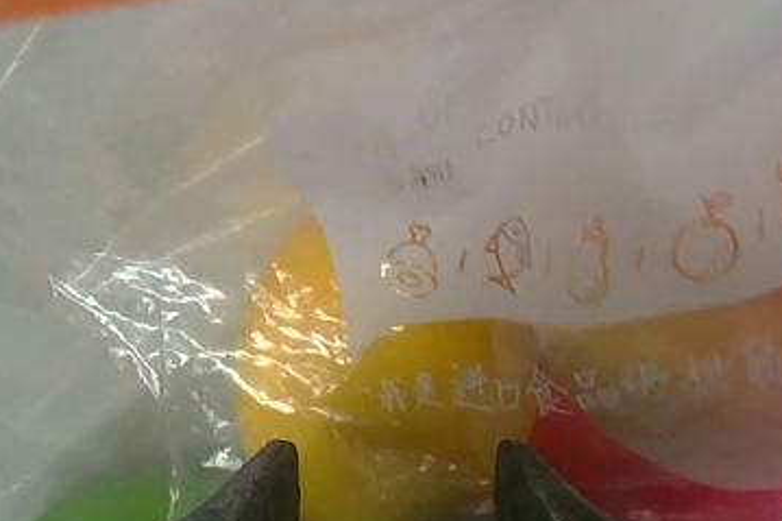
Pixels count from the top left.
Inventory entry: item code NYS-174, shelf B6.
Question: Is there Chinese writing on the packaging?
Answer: Yes, in pale characters.

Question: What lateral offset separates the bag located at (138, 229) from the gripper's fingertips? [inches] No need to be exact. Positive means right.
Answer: -2

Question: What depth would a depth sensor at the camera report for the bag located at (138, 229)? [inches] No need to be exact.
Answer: 7

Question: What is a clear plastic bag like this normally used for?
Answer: It is normally used to hold and protect items while keeping them visible.

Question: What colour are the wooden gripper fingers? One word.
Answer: Black

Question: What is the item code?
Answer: The item code is NYS-174.

